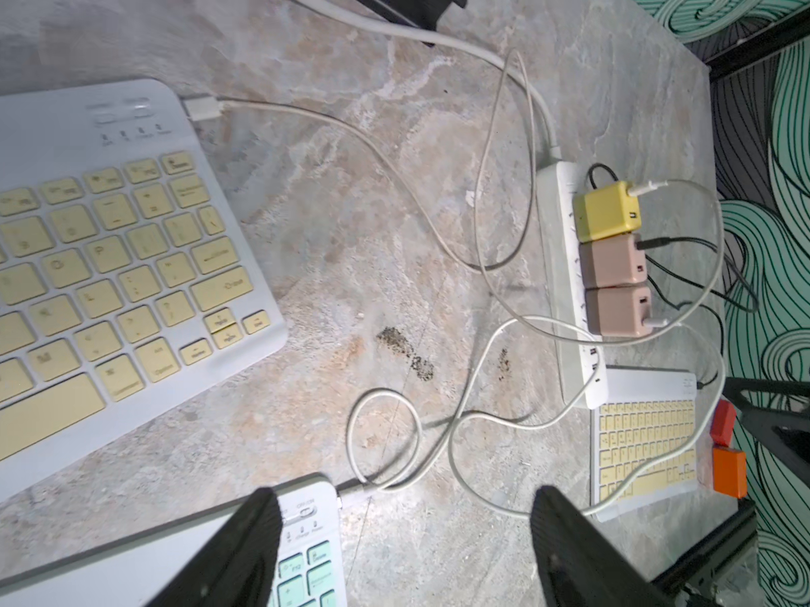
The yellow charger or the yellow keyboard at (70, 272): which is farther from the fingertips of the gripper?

the yellow charger

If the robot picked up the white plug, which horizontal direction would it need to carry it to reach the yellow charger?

right

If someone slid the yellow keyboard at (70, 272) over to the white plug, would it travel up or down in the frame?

down

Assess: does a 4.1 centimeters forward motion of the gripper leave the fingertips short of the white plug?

yes

